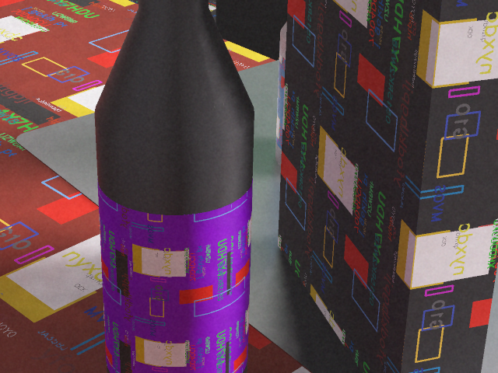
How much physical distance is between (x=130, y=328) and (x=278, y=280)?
0.654 ft

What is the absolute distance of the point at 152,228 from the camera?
1.752ft

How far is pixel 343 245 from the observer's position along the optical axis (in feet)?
2.190

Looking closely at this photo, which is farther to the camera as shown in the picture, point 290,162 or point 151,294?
point 290,162

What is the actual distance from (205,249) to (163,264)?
0.021 m

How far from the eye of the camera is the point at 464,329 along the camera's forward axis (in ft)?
2.009

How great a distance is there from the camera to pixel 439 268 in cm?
58.6

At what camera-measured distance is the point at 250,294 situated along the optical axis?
2.417 feet

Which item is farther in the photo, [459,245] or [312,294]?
[312,294]

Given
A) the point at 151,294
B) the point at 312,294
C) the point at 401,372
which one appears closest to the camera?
the point at 151,294

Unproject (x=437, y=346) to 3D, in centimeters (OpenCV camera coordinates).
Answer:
(10.1, 8.6, 61.2)

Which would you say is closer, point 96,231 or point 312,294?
point 312,294

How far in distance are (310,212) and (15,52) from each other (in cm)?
47.1

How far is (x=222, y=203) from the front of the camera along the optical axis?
0.536 meters

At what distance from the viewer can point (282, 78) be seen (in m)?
0.856

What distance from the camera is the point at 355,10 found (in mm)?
604

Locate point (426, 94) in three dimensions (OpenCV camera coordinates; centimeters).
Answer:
(8.4, -4.3, 53.7)

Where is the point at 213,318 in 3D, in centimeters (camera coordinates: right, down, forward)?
(-1.7, 6.5, 56.5)

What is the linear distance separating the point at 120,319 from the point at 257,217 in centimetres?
26.3

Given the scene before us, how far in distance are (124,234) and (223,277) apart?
5.3 centimetres

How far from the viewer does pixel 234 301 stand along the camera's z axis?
0.571 meters

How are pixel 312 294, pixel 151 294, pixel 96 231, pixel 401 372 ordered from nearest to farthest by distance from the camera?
pixel 151 294
pixel 401 372
pixel 312 294
pixel 96 231

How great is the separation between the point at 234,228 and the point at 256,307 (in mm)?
184
